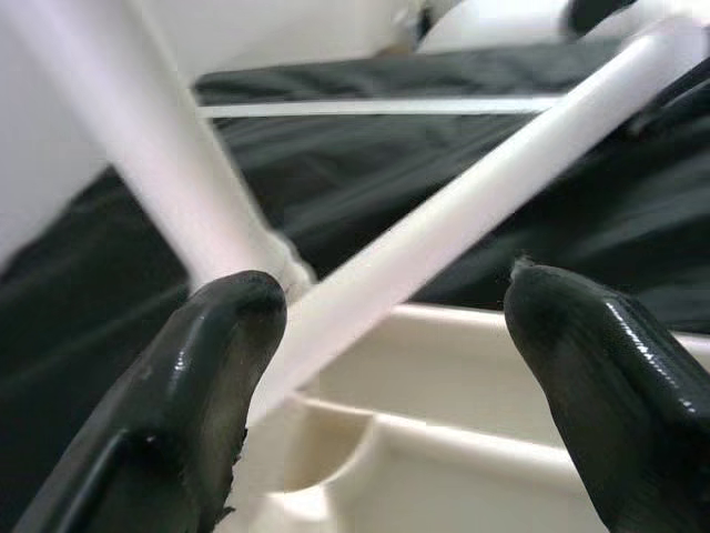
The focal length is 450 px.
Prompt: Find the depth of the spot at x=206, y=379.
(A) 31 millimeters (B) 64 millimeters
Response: B

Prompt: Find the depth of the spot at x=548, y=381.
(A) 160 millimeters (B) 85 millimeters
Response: B

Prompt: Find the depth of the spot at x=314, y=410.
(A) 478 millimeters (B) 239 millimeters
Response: B

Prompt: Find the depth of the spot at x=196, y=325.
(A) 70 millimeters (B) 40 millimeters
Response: A

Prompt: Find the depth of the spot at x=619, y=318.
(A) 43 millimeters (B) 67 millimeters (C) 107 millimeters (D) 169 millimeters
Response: B

